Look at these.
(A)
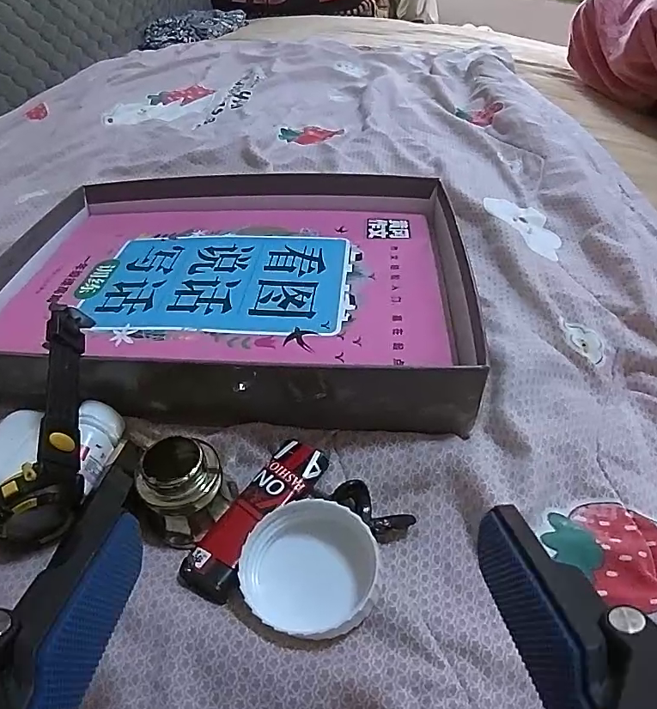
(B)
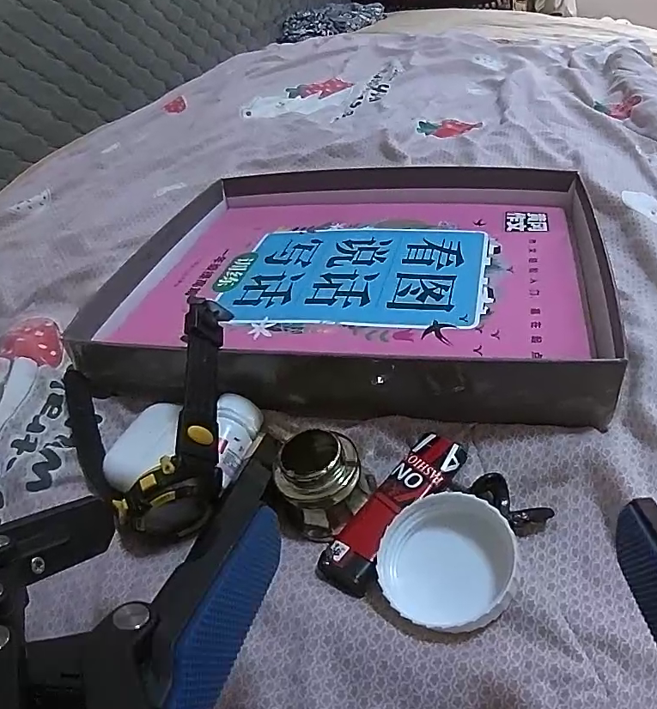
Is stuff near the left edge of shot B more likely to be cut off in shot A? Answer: yes
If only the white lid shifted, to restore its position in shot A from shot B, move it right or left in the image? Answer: left
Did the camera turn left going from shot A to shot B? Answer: yes
